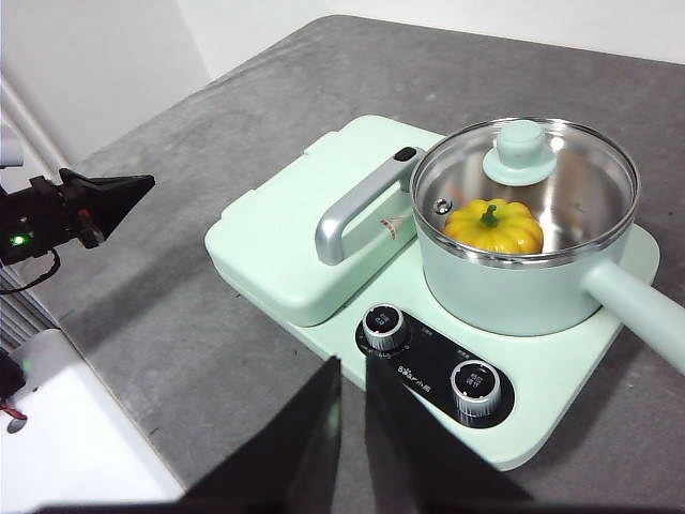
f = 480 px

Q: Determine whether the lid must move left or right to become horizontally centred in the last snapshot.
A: Left
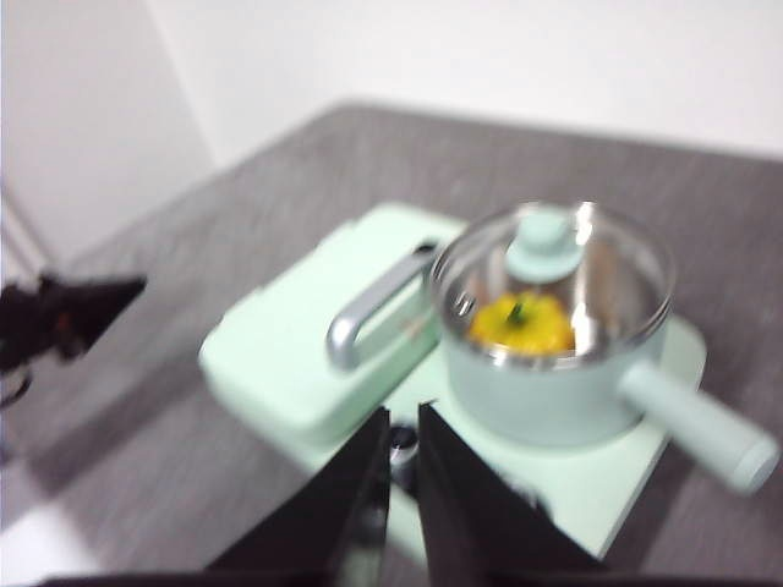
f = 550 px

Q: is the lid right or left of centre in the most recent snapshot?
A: Right
